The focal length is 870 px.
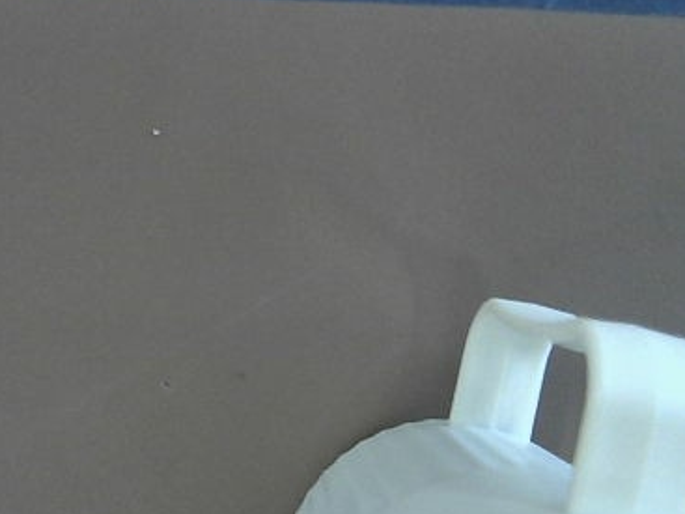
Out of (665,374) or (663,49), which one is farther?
(663,49)

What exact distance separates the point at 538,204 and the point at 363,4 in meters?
0.06

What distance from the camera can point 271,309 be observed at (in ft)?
0.67

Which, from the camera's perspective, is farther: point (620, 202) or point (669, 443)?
point (620, 202)

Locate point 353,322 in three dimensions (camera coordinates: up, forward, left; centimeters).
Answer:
(-1.5, 20.5, -0.3)

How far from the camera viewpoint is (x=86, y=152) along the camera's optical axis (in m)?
0.20

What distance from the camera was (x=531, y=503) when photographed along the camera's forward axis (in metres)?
0.15

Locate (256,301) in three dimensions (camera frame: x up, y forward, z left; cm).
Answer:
(-1.1, 20.3, 2.0)

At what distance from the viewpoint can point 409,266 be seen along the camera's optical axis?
0.21 meters

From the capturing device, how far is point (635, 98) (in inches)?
8.32

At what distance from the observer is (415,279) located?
20.6 cm

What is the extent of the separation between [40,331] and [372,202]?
8.3 cm

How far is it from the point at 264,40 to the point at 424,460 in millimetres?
101

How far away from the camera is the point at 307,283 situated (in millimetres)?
204

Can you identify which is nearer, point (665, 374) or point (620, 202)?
point (665, 374)

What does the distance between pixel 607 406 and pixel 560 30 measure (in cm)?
10.9

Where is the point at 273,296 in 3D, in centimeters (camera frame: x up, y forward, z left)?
(-0.9, 20.3, 1.6)

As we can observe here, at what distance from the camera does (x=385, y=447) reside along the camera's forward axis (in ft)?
0.63

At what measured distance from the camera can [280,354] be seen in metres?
0.20

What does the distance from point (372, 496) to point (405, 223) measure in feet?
0.22
